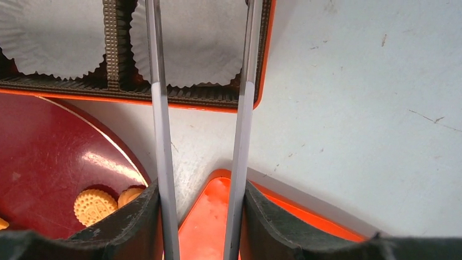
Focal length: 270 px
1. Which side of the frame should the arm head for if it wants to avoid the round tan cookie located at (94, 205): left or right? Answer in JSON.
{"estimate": "right"}
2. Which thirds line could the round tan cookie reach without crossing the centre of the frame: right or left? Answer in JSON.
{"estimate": "left"}
